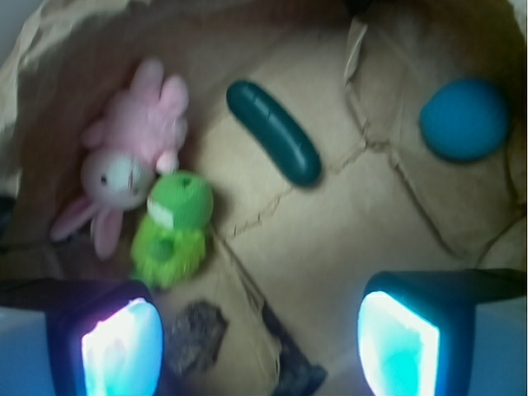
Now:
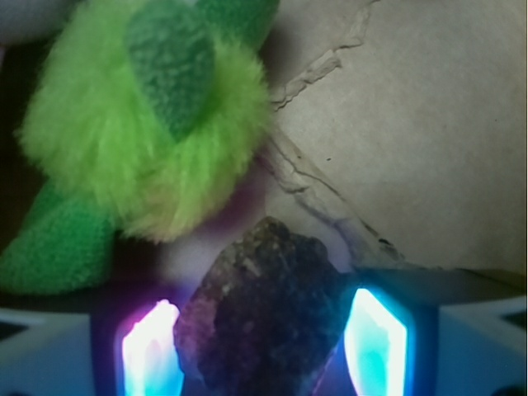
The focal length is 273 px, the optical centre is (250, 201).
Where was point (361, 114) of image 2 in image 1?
[266, 246]
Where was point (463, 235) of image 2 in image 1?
[299, 305]
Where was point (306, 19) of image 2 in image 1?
[250, 197]
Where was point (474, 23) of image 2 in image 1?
[333, 208]
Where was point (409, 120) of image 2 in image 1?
[286, 252]
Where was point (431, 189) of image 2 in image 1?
[289, 283]
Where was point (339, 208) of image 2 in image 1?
[249, 285]
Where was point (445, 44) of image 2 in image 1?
[312, 218]
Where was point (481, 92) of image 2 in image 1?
[324, 244]
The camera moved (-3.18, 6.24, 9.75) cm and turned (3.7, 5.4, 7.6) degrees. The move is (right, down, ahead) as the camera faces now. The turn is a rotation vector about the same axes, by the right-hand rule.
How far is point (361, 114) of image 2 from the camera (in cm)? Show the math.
Same point in image 1: (266, 246)
Lens distortion: small
With the camera's turn undone = (266, 246) rotated by (-3.7, -5.4, -7.6) degrees = (247, 263)
Disparity in y = 263 − 114 = 149 px
Pixels from centre = 263 − 201 = 62 px
Depth = (focal length × move down − pixels from centre × move ahead) ÷ disparity = (273 × 6.24 − 62 × 9.75) ÷ 149 = (1703.52 − 604.5) ÷ 149 = 1099.02 ÷ 149 = 7.4 cm
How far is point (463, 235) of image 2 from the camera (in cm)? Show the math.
Same point in image 1: (299, 305)
Lens distortion: too large to triangulate
Estimated depth ≈ 6.8 cm
